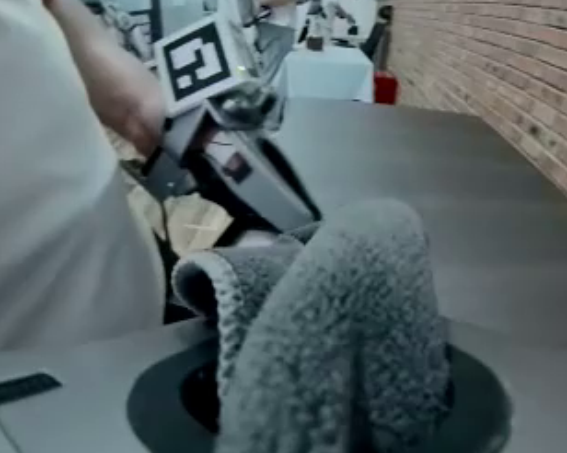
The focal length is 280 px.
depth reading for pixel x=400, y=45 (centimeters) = 216
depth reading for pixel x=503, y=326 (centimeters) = 33
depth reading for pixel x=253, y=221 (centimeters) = 26
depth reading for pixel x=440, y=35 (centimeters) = 129
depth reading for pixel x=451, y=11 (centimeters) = 111
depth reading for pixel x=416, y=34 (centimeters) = 170
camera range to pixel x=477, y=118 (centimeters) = 94
